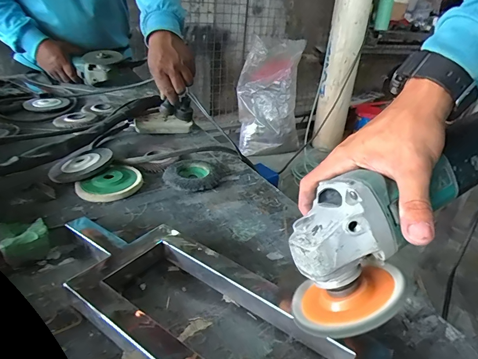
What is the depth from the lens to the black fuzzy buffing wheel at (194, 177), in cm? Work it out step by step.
Edge pixels: (162, 176), (220, 176)
Real size parallel to the image plane ≈ 9.8 cm
Size in pixels = 220 - 162 = 58 px
Focal length ≈ 330 px
Depth = focal length * real size / size in pixels = 330 * 9.8 / 58 = 55.8 cm
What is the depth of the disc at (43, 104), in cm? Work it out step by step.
Edge pixels: (22, 105), (70, 104)
Real size parallel to the image plane ≈ 11.5 cm
Size in pixels = sqrt((70 - 22)^2 + (105 - 104)^2) = 48 px
Depth = focal length * real size / size in pixels = 330 * 11.5 / 48 = 79.1 cm
